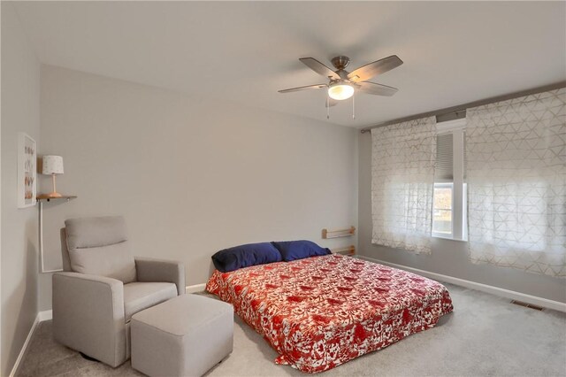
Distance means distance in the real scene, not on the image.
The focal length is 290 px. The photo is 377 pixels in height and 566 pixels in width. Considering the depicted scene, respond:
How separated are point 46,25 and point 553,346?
15.6ft

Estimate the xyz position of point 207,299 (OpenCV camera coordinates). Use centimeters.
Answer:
(-60, 88, 228)

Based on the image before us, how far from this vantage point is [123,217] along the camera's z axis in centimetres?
298

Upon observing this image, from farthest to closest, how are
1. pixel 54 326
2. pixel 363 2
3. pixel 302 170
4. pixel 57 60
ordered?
pixel 302 170 > pixel 57 60 > pixel 54 326 > pixel 363 2

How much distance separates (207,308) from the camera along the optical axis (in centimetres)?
211

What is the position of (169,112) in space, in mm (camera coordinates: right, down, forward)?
(-1356, -902, 3420)

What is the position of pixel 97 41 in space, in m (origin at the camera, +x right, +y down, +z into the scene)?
(-1.51, -1.20, 2.34)

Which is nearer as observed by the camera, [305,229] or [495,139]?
[495,139]

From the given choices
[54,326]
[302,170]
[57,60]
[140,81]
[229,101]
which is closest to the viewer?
[54,326]

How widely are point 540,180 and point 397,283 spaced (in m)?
2.00

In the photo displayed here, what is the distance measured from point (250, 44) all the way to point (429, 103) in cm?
266

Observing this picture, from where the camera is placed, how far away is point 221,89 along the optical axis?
11.2ft

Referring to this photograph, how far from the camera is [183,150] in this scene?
3520mm

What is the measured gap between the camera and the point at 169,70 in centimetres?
287

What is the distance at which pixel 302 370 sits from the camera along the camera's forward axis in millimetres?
1986

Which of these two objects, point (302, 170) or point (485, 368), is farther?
point (302, 170)

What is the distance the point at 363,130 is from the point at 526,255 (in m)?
2.95

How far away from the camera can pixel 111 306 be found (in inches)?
78.0

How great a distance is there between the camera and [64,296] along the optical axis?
7.25ft

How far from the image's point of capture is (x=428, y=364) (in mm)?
2123

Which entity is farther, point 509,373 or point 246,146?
point 246,146

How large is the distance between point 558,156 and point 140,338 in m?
4.28

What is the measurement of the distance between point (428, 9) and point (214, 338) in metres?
2.66
